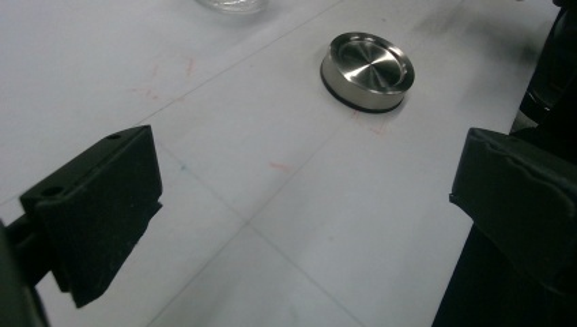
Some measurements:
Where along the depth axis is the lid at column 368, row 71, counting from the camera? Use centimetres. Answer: 22.5
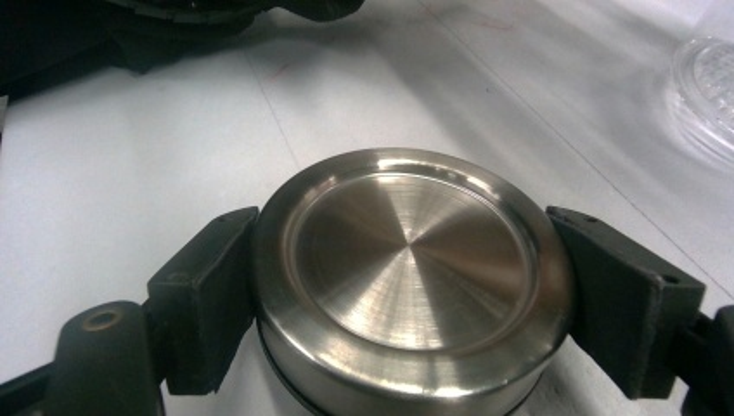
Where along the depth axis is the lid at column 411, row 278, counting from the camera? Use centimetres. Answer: 7.5
